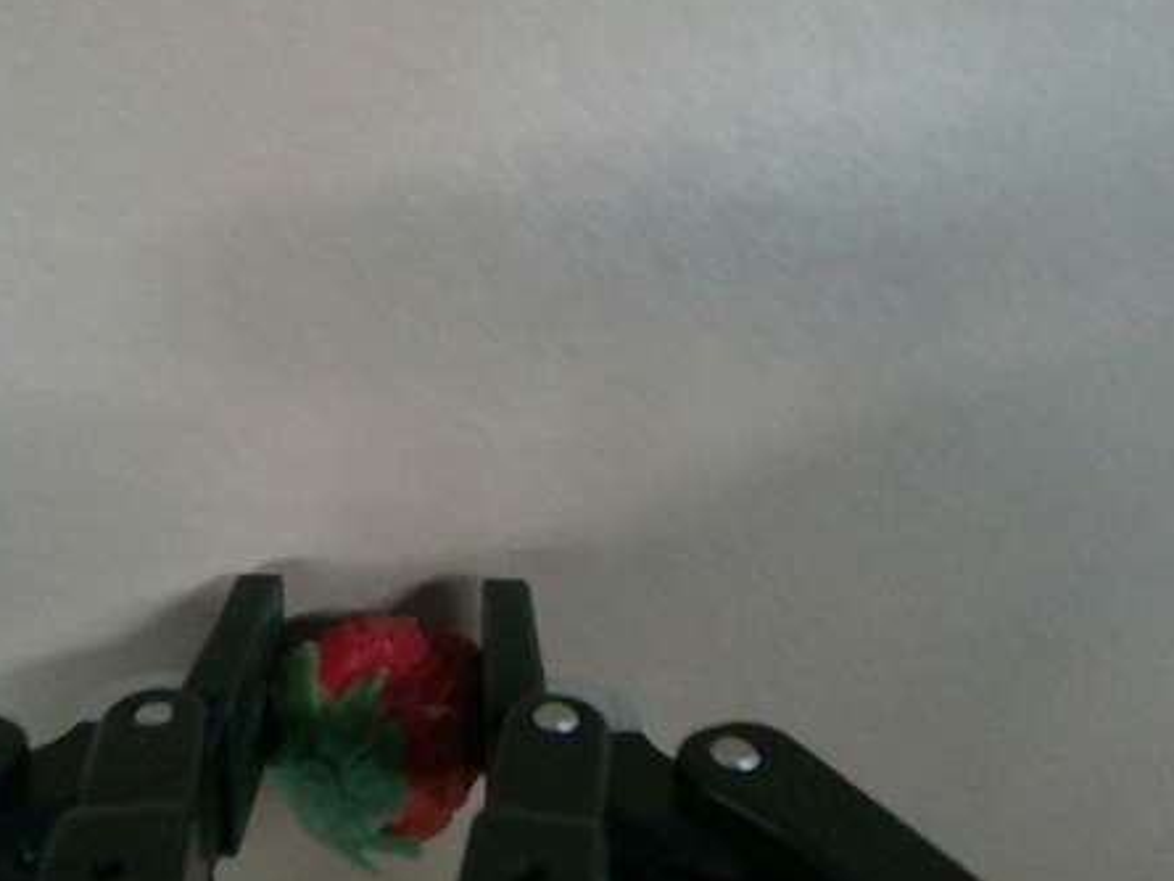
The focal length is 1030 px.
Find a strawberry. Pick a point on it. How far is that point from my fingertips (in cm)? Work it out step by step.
Where the fingertips would meet: pixel (379, 677), depth ≈ 16.4 cm
Strawberry: pixel (378, 700), depth ≈ 13.4 cm
Forward = object depth − fingertip depth = 13.4 − 16.4 = -3.0 cm
Right of the fingertips ≈ 0.2 cm
Down from the fingertips ≈ -0.8 cm
Distance = √(forward² + right² + down²) = √((-3.0)² + 0.2² + (-0.8)²) = 3.1 cm
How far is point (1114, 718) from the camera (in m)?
0.18
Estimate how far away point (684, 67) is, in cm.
17.4
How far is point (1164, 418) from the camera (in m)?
0.19
